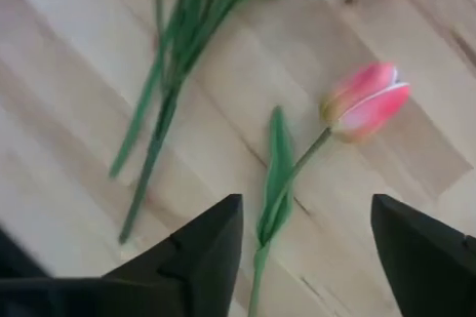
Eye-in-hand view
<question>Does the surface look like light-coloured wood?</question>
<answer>Yes, the surface looks like light-coloured wood.</answer>
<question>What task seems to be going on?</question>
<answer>The gripper seems to be about to pick up a flower.</answer>
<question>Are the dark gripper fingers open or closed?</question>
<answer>The gripper fingers are open.</answer>
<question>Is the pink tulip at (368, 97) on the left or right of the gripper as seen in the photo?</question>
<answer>Right.</answer>
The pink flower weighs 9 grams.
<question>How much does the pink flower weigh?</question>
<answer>The pink flower weighs 9 grams.</answer>
